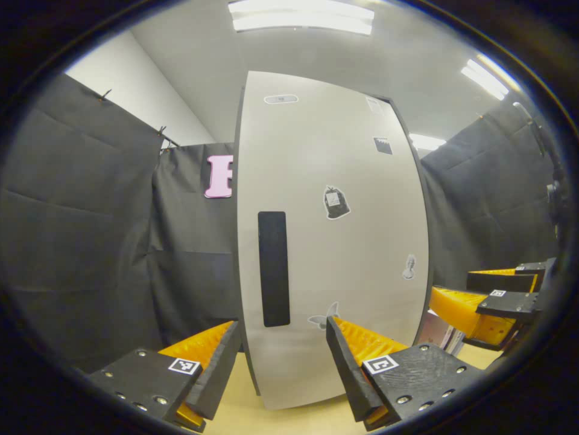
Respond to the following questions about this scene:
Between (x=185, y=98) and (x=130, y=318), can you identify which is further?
(x=185, y=98)

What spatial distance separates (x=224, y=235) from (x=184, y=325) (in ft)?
2.024

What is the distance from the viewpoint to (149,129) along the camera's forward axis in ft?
3.028

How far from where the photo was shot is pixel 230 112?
2.385 meters

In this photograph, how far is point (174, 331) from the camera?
2.413 ft

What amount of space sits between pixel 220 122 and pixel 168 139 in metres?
1.791

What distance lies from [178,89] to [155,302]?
8.743 ft

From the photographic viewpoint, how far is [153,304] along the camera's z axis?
2.398ft

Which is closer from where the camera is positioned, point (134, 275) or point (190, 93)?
point (134, 275)

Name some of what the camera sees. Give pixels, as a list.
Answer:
- dark handle (274, 269)

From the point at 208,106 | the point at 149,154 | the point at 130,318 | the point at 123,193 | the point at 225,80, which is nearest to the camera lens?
the point at 130,318

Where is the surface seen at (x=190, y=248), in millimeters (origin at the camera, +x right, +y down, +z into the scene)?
(-506, 180, 883)

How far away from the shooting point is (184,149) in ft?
3.693

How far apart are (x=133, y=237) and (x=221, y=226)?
49.0 centimetres

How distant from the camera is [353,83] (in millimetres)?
1853

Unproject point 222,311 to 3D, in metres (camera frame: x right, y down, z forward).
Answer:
(-0.329, 0.532, 0.816)

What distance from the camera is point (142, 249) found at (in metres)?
0.768

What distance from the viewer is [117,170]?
0.672m
